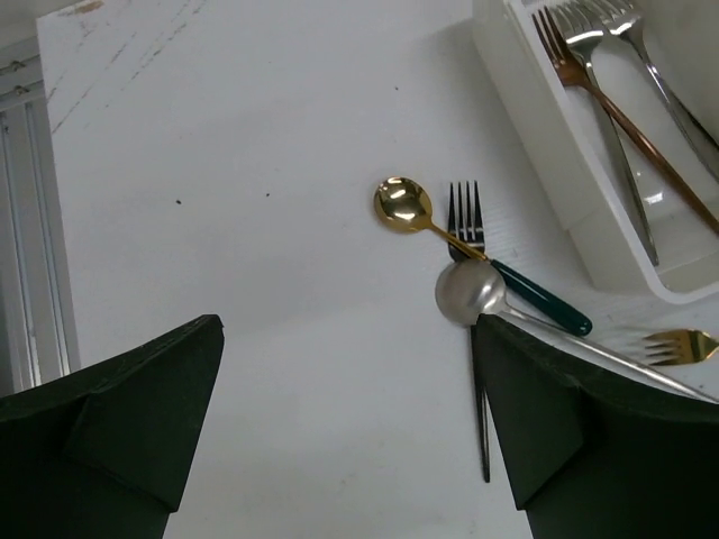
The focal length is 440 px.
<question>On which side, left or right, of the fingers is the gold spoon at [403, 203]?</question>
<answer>To line up with the gold spoon at [403, 203], the gripper must shift right.</answer>
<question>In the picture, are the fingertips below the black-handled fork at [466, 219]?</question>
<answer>Yes.</answer>
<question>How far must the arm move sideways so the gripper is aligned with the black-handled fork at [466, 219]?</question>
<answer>To be in line with the black-handled fork at [466, 219], the fingertips should slide 8.6 cm to the right.</answer>
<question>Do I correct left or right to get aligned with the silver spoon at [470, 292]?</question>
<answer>Aligning the TCP with the silver spoon at [470, 292] requires a shift to the right.</answer>
